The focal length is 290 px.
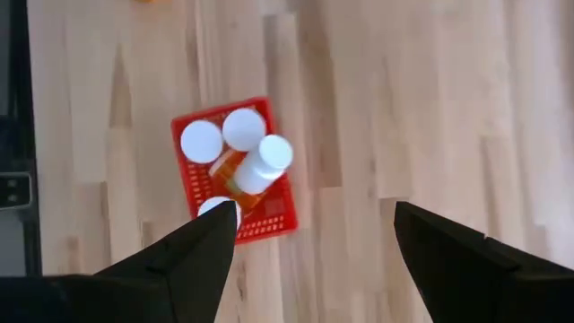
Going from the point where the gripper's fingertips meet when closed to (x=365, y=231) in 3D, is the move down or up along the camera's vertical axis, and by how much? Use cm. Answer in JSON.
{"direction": "down", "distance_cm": 6.9}

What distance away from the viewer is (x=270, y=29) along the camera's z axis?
37.9 centimetres

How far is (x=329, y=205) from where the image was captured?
372 mm

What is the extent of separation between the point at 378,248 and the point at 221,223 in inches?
12.74

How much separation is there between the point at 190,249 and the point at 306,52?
352 mm

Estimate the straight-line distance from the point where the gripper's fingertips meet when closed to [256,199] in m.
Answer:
0.227

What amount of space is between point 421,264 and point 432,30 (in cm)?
37.5

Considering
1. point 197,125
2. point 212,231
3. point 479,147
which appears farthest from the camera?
point 479,147

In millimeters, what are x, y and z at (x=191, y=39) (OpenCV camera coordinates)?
(-132, -162, 382)

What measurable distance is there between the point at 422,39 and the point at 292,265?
335 mm

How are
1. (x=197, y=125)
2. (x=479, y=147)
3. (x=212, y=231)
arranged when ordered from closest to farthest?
(x=212, y=231), (x=197, y=125), (x=479, y=147)

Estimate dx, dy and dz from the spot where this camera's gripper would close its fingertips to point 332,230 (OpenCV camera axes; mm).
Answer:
(42, 68, 262)

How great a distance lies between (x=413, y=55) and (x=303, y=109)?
15.8cm

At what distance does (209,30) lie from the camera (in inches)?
15.03

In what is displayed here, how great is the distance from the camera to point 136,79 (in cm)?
38.3

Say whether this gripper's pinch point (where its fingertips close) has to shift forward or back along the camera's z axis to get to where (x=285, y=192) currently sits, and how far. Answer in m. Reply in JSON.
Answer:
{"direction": "forward", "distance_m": 0.218}

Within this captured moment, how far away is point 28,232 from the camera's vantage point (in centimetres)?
38.3

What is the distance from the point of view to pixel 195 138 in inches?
12.14

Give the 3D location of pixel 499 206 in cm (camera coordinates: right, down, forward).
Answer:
(26.2, 5.6, 36.4)

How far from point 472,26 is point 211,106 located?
35.2 centimetres

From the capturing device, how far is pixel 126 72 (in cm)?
38.4

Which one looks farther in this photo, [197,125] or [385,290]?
[385,290]

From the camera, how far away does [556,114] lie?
364 mm

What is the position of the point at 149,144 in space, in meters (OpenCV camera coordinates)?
(-0.187, -0.024, 0.381)

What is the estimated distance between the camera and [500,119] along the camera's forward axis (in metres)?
0.367

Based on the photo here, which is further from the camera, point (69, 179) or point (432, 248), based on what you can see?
point (69, 179)

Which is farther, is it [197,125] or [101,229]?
[101,229]
